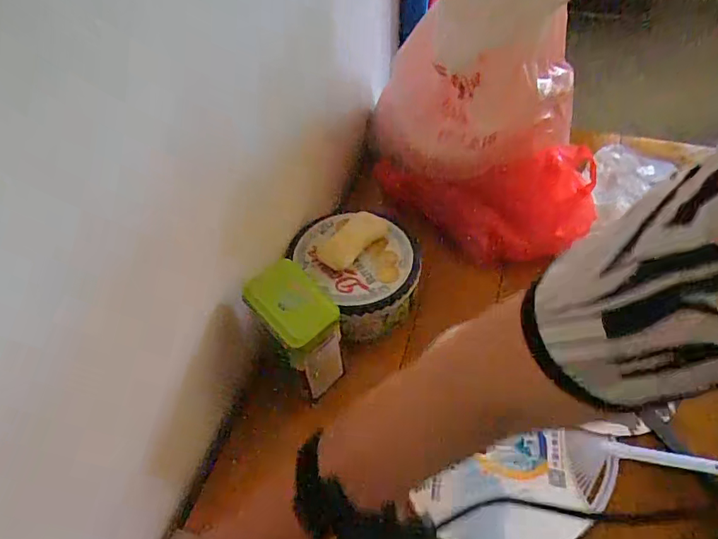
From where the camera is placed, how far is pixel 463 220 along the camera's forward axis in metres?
0.609

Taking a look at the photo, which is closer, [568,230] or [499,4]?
[499,4]

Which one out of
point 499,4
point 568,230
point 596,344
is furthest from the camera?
point 568,230

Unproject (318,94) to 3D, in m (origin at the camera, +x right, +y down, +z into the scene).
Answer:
(-0.056, -0.239, 0.671)

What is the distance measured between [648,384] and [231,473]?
38.4cm

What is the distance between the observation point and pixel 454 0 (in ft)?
1.614

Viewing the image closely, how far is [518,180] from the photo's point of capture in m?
0.568

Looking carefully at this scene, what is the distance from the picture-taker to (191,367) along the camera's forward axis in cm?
46.5

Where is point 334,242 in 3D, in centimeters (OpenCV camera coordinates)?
(-2.7, -3.1, 55.5)

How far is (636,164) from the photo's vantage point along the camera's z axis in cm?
63.9

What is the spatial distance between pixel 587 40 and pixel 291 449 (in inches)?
22.40

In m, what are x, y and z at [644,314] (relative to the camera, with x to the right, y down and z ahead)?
(0.119, 0.019, 0.204)

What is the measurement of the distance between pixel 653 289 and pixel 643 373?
3.9cm

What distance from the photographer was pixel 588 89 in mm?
667

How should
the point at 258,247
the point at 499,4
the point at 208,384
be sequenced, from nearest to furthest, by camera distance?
the point at 208,384
the point at 499,4
the point at 258,247

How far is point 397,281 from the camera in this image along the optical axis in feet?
1.738

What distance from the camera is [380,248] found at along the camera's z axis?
0.551 meters

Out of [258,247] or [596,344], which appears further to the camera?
[258,247]

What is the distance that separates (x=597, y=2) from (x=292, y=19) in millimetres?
331

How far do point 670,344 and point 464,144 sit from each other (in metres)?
0.390

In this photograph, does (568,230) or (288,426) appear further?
(568,230)

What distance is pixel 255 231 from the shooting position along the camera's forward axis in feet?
2.658

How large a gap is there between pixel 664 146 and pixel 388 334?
1.772ft
